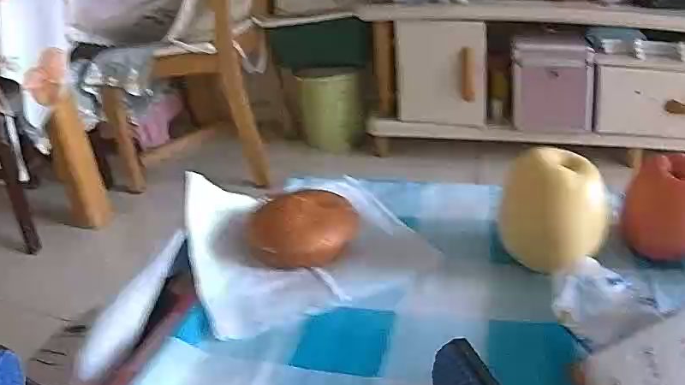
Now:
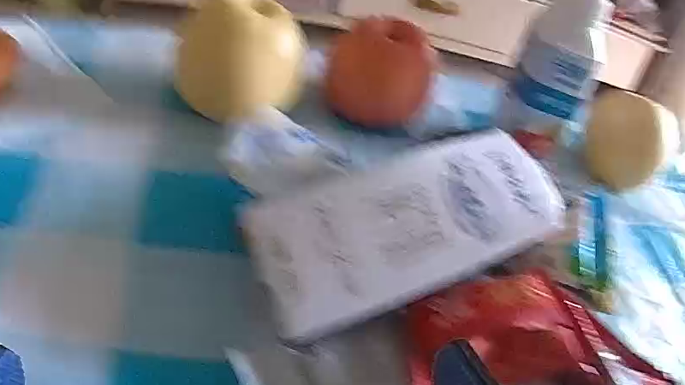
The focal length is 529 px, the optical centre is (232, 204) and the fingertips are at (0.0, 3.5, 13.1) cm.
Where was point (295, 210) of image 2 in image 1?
[626, 353]
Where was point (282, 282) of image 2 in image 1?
out of view
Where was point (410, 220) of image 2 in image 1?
out of view
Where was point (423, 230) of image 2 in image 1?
out of view
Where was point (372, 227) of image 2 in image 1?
out of view
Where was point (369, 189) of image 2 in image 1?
[682, 329]
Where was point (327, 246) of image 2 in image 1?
[653, 382]
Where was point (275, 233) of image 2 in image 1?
[612, 375]
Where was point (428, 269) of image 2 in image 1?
out of view
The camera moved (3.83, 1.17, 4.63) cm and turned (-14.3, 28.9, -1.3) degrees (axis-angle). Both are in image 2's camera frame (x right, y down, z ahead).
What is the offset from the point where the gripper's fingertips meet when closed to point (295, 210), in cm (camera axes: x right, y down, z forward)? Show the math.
Match in image 1: (626, 353)
Lens distortion: too large to triangulate
Estimated depth ≈ 19.8 cm
Right of the camera = (x − centre x) × depth / focal length = (295 − 232) × 19.8 / 529 = 2.4 cm
Down from the camera = (y − centre y) × depth / focal length = (210 − 204) × 19.8 / 529 = 0.2 cm
From the fingertips = (right, down, depth) − fingertips = (2.4, 0.2, 19.8) − (0.0, 3.5, 13.1) = (2.4, -3.3, 6.7) cm
Between the fingers? no
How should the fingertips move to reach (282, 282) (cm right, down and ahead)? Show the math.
Match in image 1: out of view, so can't triangulate
Estimated depth ≈ 19.0 cm
Right of the camera = (x − centre x) × depth / focal length = (282 − 232) × 19.0 / 529 = 1.8 cm
Down from the camera = (y − centre y) × depth / focal length = (282 − 204) × 19.0 / 529 = 2.8 cm
From the fingertips = (right, down, depth) − fingertips = (1.8, 2.8, 19.0) − (0.0, 3.5, 13.1) = (1.8, -0.7, 5.9) cm
Between the fingers? no
